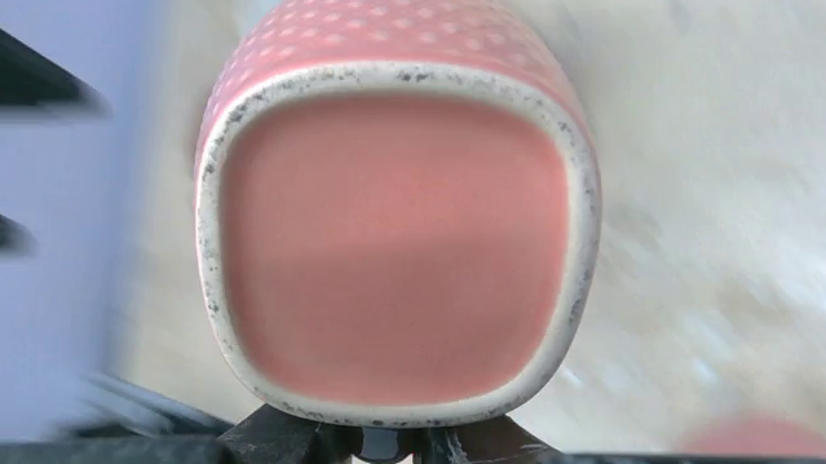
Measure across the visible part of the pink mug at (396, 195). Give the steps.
Actual size ≈ 5.3 cm
Edge pixels: (197, 195), (599, 195)
Size in pixels = 599 - 197 = 402 px
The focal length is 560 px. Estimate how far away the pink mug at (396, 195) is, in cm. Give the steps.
Distance from the camera = focal length · actual size / size in pixels = 560 · 5.3 / 402 = 7.4 cm
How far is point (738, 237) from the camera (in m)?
0.298
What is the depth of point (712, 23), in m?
0.310
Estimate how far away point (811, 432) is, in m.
0.274
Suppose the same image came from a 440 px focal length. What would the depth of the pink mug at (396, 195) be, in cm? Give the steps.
Distance from the camera = focal length · actual size / size in pixels = 440 · 5.3 / 402 = 5.8 cm
